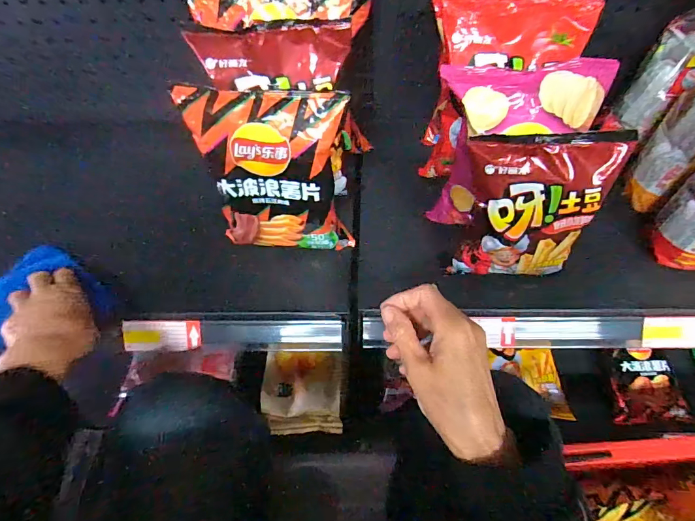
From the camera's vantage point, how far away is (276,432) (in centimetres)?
67.1

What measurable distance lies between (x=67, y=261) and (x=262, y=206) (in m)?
0.282

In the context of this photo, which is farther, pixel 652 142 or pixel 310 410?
pixel 310 410

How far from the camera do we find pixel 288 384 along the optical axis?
0.689m

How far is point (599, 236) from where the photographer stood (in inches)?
22.40

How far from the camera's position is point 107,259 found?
0.668m

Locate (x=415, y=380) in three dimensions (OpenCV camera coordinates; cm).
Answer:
(5.4, 9.5, 32.0)

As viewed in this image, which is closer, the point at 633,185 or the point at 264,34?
the point at 264,34

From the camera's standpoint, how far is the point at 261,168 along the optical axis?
420 millimetres

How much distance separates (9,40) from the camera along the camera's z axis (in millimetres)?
554

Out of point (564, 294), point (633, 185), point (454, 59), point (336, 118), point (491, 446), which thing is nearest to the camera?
point (491, 446)

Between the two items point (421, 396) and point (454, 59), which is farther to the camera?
point (454, 59)

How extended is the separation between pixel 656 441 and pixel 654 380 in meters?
0.104

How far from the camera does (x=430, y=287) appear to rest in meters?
0.344

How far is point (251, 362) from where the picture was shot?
71.6 cm

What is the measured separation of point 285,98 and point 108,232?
43.4cm

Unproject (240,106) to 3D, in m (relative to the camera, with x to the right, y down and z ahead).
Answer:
(-0.101, -0.146, 0.393)

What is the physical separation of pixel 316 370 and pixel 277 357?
0.072 metres

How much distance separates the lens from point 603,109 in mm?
565

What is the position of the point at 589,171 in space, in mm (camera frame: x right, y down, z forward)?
(222, -82, 363)

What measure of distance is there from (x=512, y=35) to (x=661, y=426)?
65.2 cm

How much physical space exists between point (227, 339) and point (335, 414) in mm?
224

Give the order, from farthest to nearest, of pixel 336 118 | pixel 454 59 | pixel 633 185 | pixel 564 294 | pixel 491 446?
pixel 564 294 > pixel 633 185 > pixel 454 59 > pixel 336 118 > pixel 491 446
